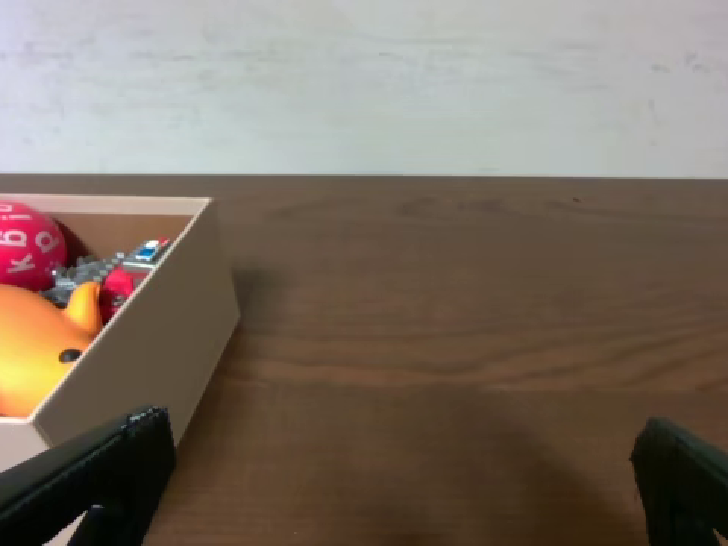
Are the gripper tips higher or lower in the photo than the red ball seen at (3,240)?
lower
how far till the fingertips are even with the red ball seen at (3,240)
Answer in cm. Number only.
20.9
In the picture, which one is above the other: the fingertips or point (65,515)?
the fingertips
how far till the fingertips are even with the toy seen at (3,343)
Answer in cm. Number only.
13.4
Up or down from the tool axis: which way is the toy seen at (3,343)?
down
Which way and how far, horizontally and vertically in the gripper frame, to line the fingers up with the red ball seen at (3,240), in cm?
left 24.7; down 3.7
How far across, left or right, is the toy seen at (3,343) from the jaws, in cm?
left 20.0
